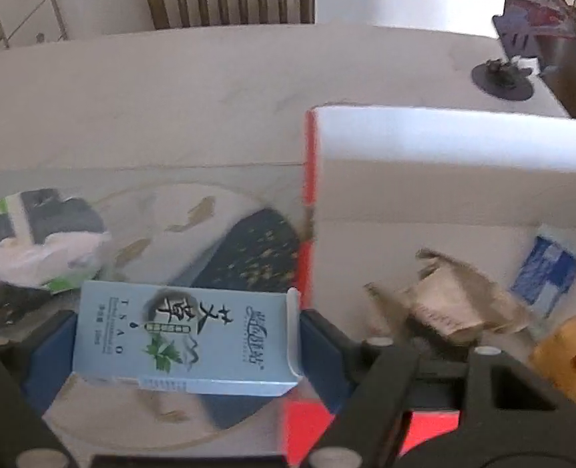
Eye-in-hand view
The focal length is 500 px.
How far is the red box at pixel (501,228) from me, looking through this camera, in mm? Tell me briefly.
The distance between the lens and the red box at pixel (501,228) is 401 millimeters.
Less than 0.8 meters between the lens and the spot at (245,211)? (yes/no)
Yes.
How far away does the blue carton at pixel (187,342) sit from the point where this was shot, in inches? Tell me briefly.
The range from the camera to the blue carton at pixel (187,342) is 5.0 inches.
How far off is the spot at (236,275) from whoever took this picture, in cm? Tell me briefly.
Measured from the camera, the spot at (236,275) is 38.1 centimeters away.
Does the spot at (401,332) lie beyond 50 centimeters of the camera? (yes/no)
No.
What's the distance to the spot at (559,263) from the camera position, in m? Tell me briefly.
The range from the camera to the spot at (559,263) is 0.358 meters.
